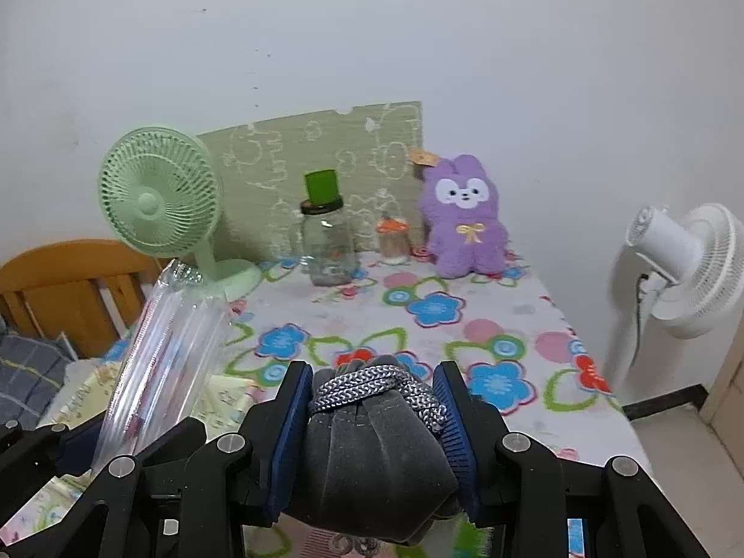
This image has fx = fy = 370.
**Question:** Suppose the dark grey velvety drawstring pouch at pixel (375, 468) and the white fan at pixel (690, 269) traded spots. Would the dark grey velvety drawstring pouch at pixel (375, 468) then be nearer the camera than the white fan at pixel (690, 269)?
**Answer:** no

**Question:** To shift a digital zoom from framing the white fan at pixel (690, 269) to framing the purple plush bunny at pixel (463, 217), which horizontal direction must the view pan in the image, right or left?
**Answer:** left

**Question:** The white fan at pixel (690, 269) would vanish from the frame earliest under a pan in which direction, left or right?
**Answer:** left

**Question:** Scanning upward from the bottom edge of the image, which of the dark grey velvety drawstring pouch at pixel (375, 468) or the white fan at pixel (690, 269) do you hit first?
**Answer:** the dark grey velvety drawstring pouch

